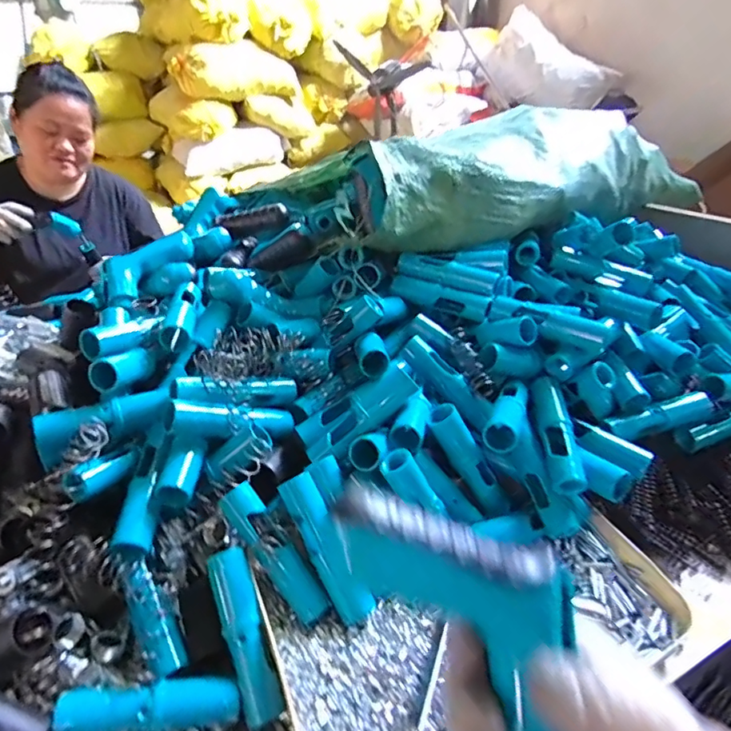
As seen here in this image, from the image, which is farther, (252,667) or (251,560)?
(251,560)

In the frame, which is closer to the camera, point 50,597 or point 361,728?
point 361,728

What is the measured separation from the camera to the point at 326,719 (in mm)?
349

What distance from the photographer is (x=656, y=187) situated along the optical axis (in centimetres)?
99.8

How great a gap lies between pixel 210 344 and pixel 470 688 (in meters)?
0.417

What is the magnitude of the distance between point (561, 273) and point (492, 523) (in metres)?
0.351

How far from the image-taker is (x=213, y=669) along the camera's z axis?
1.297ft

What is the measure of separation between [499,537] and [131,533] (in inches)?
12.61

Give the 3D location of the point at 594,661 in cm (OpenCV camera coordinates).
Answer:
(10.7, 13.8, 24.1)

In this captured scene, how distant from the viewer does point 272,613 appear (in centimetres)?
40.9

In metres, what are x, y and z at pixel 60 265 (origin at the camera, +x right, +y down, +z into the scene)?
(-0.797, -0.260, 1.351)

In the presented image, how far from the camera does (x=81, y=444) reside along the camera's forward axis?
1.437ft

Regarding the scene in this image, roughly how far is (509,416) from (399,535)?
12.49 inches

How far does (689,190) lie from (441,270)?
76.7cm

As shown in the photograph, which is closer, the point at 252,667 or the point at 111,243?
the point at 252,667

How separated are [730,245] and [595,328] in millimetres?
598

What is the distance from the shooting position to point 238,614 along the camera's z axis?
0.390 metres

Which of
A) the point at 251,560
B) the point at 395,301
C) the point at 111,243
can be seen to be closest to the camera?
the point at 251,560

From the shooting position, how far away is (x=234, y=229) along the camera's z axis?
0.709m

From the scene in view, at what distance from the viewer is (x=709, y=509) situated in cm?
52.5

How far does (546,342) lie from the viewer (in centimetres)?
57.8

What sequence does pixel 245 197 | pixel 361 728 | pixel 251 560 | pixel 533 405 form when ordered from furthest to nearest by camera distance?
pixel 245 197 → pixel 533 405 → pixel 251 560 → pixel 361 728

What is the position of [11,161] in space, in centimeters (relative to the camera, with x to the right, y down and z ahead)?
(-88.9, -51.1, 129.9)
